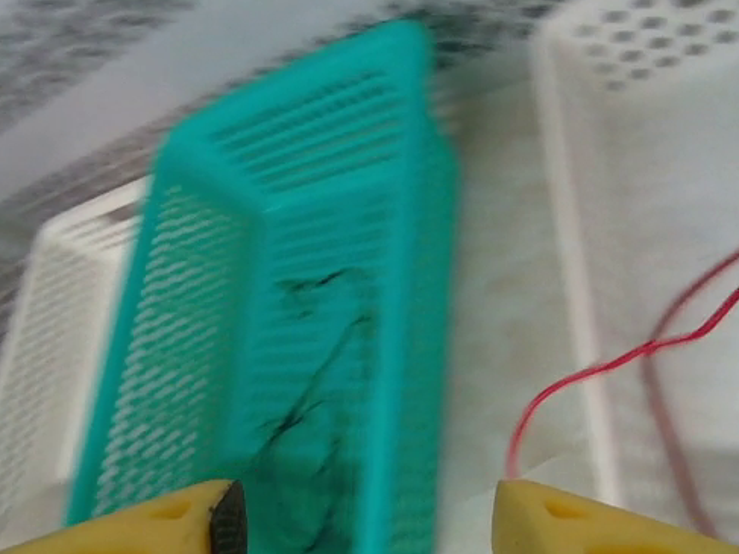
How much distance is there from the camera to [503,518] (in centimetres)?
8.6

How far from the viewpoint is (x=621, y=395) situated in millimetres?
256

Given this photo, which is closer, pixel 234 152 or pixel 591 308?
pixel 591 308

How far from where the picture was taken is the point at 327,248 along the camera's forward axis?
47.6 cm

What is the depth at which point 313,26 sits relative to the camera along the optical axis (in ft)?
1.300

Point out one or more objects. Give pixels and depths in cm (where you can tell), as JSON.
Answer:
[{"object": "teal basket", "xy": [144, 386], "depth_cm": 43.7}, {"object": "red cable", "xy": [653, 345]}]

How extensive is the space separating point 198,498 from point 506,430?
0.930 feet

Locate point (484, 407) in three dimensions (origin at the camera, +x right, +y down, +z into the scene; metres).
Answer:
(0.068, 0.077, 0.353)

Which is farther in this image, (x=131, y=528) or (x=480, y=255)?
(x=480, y=255)

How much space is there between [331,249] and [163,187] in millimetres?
144

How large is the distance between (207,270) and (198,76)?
15.2 centimetres

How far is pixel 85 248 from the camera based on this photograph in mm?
671

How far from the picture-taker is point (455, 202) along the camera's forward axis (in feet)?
1.352

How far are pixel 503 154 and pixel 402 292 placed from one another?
0.169m

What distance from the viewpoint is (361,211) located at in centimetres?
46.6

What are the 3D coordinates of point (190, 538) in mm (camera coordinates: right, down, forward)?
(-22, 32, 72)

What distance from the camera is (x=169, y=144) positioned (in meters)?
0.481

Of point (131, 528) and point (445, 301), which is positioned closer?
point (131, 528)
